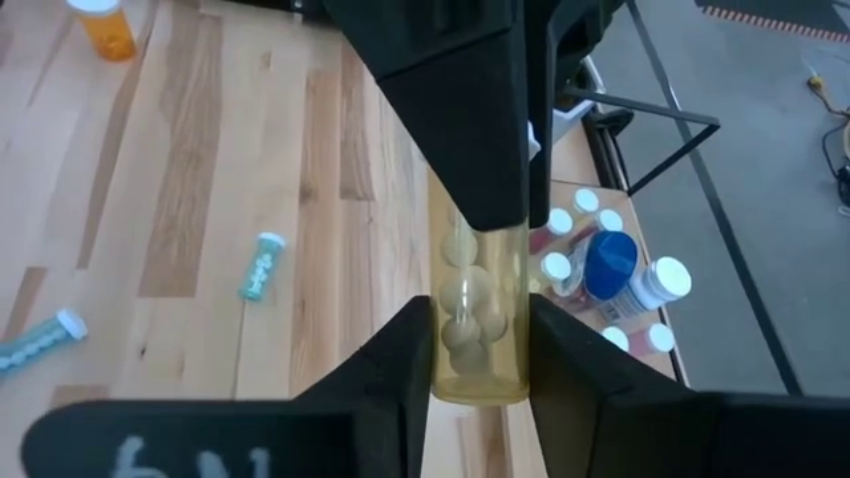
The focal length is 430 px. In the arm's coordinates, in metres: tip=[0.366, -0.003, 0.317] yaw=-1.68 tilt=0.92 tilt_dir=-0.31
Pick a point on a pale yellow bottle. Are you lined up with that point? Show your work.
Pale yellow bottle: pixel (480, 331)
Where the gripper would land if lowered straight down: (472, 313)
Offset right in the image ≈ -0.003 m
Offset up in the image ≈ -0.009 m
Image right, in the arm's axes = (cos(yaw), sin(yaw)) = (cos(-1.68), sin(-1.68)) = (-0.109, -0.994)
Image up, in the arm's axes = (-sin(yaw), cos(yaw)) = (0.994, -0.109)
Move = offset right × image right + offset up × image up = -0.003 × (-0.109, -0.994) + (-0.009) × (0.994, -0.109) = (-0.009, 0.004) m
Goal = tip + move = (0.366, -0.003) + (-0.009, 0.004) = (0.357, 0.001) m
Distance to move = √((-0.009)² + 0.004²) = 0.010 m
Lined up (within 0.02 m)? 0.010 < 0.02, so yes
